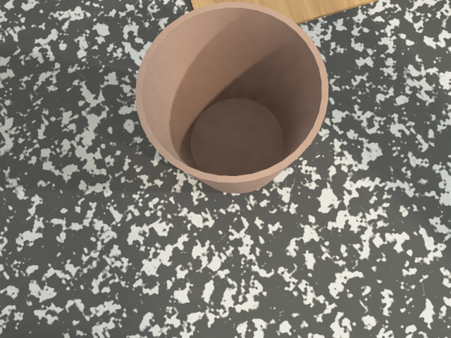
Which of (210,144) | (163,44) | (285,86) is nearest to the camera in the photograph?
(163,44)

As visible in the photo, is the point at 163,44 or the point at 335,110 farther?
the point at 335,110

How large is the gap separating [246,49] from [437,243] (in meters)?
0.153

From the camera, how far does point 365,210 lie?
0.328 metres

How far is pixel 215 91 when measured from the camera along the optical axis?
1.093 feet

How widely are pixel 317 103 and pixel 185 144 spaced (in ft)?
0.308

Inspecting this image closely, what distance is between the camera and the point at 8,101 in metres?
0.356

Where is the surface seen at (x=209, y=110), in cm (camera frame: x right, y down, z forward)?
(-1.0, -3.5, 34.3)

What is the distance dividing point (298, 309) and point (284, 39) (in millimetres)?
148

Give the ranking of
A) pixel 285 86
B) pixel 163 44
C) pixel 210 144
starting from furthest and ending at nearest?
pixel 210 144 > pixel 285 86 > pixel 163 44

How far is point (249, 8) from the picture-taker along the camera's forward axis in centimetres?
26.7

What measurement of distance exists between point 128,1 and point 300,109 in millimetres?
149

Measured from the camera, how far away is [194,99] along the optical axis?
325mm

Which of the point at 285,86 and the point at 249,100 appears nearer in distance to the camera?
the point at 285,86

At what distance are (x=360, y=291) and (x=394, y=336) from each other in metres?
0.030

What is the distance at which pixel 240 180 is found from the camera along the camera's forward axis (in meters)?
0.247

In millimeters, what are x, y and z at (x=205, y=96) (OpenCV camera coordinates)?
(-12, -42, 332)

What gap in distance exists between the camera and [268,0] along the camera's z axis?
1.185 ft

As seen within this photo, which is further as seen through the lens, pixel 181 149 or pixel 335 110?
pixel 335 110

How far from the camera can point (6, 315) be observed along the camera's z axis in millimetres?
324

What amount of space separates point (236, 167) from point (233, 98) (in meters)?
0.043

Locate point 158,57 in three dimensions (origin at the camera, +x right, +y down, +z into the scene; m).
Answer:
(-0.032, -0.053, 0.270)

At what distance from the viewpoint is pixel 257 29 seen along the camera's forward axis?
27.9 centimetres
